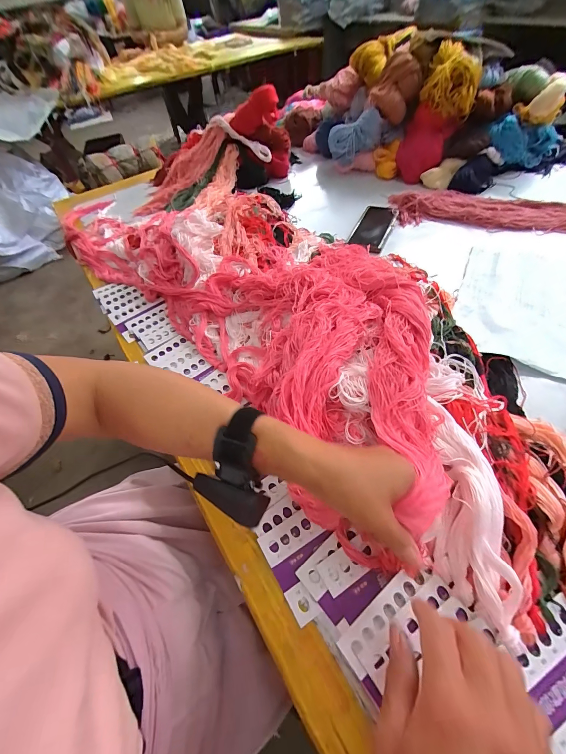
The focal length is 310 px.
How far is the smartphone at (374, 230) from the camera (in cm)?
66.2
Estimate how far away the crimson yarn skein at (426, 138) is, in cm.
74.6
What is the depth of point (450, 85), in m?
0.64
